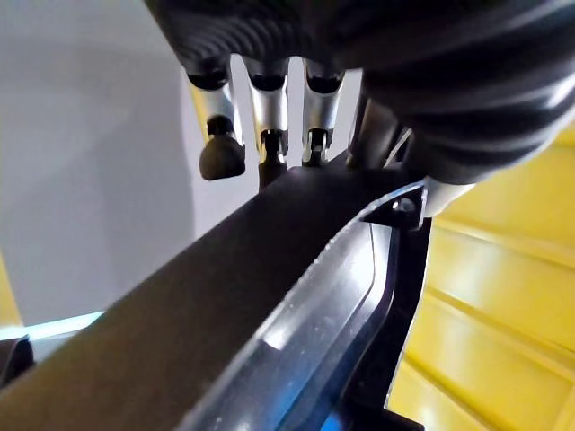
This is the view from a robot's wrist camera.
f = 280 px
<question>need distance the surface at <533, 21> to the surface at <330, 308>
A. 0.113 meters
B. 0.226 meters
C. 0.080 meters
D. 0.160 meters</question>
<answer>A. 0.113 meters</answer>
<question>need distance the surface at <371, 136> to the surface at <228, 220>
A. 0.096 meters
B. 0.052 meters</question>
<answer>B. 0.052 meters</answer>
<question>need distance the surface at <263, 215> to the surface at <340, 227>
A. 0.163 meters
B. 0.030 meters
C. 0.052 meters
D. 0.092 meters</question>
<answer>B. 0.030 meters</answer>
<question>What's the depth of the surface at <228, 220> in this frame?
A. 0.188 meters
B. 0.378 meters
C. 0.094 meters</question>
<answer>C. 0.094 meters</answer>
